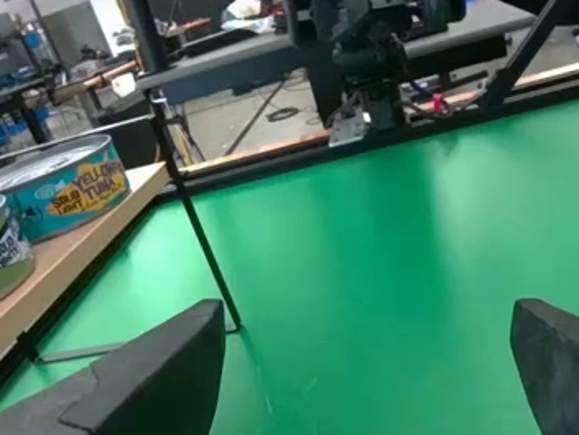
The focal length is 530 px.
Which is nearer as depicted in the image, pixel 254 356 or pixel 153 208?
pixel 254 356

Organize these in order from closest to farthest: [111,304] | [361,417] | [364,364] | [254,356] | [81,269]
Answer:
1. [81,269]
2. [361,417]
3. [364,364]
4. [254,356]
5. [111,304]

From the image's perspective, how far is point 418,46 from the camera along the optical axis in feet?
3.305

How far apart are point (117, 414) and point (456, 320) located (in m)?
0.328

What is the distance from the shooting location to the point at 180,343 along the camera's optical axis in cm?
8.3

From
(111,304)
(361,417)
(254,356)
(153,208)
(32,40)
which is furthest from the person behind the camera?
(32,40)

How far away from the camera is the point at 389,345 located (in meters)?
0.358

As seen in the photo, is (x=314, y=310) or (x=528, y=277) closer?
(x=528, y=277)

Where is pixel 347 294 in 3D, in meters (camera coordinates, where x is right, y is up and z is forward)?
(0.048, -0.062, 0.431)

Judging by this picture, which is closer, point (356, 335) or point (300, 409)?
point (300, 409)

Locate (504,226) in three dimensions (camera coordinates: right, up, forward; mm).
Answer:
(185, -8, 447)

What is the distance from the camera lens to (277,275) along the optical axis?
1.627 ft

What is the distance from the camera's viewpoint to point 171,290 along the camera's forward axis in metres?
0.536

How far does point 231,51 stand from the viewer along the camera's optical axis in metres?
1.111

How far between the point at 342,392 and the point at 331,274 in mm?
149

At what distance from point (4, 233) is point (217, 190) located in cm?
55.0

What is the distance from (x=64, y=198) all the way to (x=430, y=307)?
251 millimetres

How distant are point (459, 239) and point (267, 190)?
0.326 meters

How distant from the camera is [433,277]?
41.2cm

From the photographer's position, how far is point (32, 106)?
460.6 centimetres

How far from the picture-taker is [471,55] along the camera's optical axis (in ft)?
3.315

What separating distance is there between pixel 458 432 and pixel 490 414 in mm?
22

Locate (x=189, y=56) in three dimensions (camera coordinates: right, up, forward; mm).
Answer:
(-238, 386, 1309)
